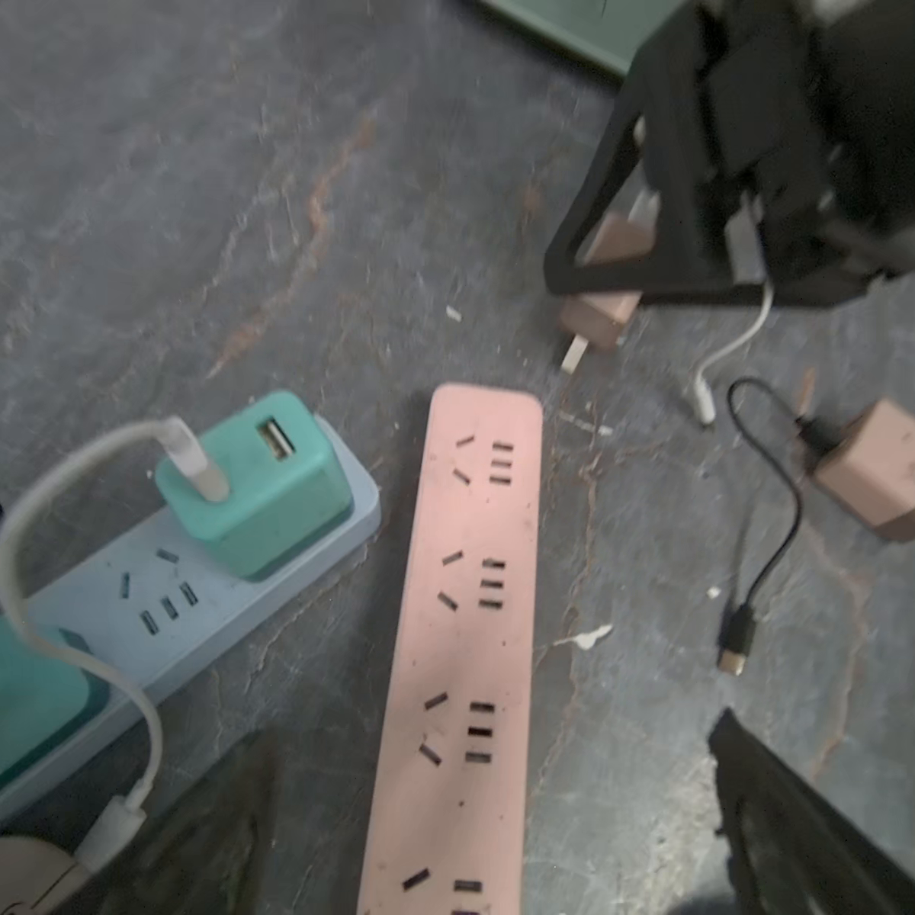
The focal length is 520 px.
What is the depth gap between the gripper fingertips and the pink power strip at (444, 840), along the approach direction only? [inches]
0.9 in

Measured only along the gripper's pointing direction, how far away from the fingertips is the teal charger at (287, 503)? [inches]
2.2 in

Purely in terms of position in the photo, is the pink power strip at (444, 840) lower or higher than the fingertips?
lower

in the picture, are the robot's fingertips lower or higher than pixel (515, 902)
higher

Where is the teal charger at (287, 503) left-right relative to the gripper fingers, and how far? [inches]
2.2 in left

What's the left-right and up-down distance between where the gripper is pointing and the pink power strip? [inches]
0.5 in left, then 2.6 in down

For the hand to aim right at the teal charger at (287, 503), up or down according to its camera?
up

